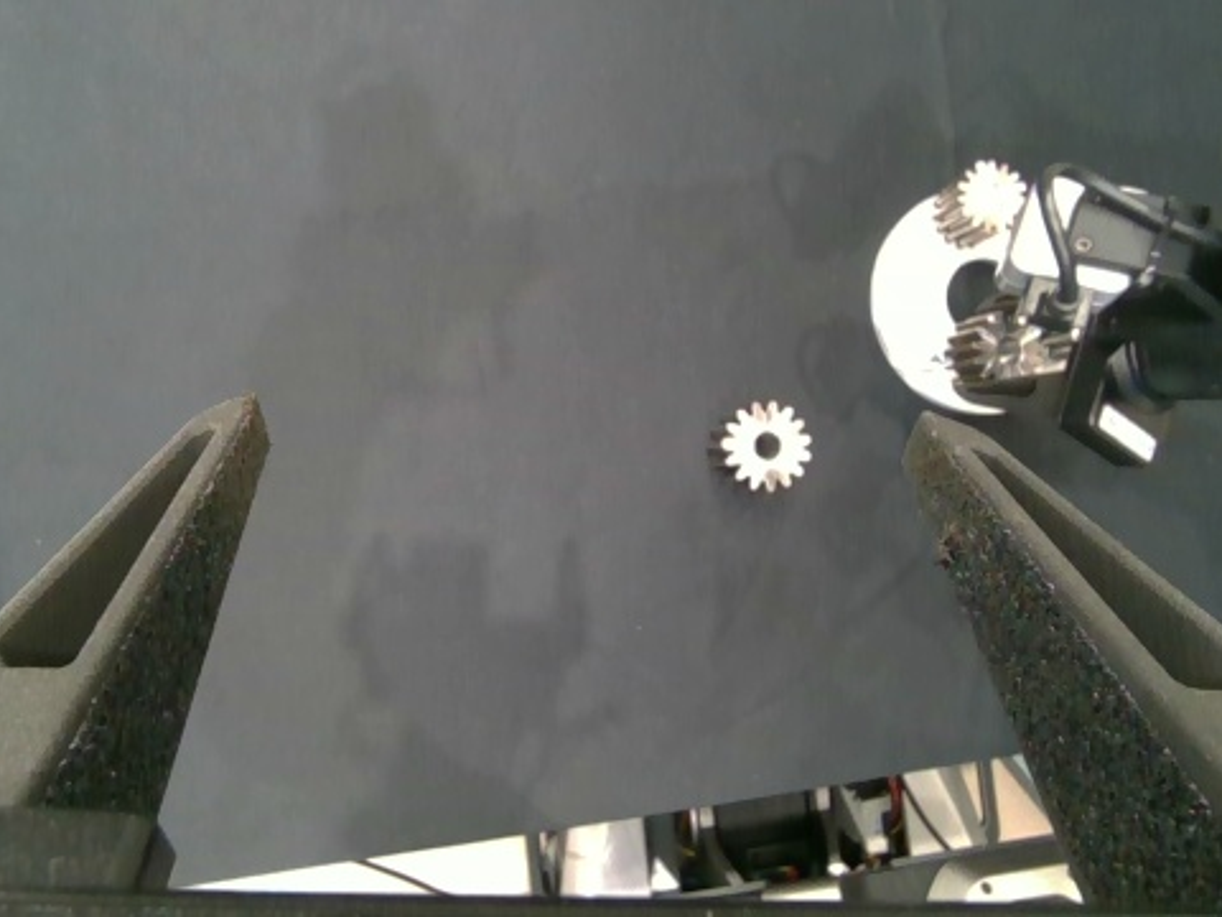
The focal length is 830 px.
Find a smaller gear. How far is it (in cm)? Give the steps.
Position in the image: (765, 444)
Endpoints: (735, 477), (795, 418)
Apparent span = sqrt((795 - 735)^2 + (477 - 418)^2) = 84 px
Actual span: about 4.8 cm
Depth = focal length * actual span / apparent span = 830 * 4.8 / 84 = 47.4 cm
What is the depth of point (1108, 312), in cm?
34.8
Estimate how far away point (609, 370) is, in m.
0.49
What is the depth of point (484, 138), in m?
0.49
